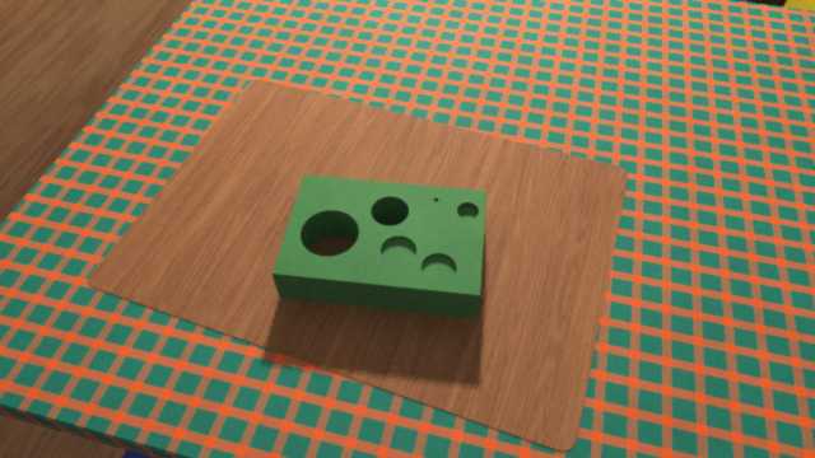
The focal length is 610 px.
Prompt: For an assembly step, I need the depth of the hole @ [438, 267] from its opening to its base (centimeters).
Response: 0.5 centimeters.

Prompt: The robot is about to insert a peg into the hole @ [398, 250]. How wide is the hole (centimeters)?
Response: 3.1 centimeters.

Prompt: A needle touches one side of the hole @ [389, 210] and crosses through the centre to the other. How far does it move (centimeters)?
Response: 3.5 centimeters.

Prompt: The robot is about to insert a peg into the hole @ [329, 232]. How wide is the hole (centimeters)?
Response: 5.2 centimeters.

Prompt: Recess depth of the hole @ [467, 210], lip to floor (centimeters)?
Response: 0.7 centimeters.

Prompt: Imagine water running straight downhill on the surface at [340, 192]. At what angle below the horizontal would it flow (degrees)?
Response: 0 deg.

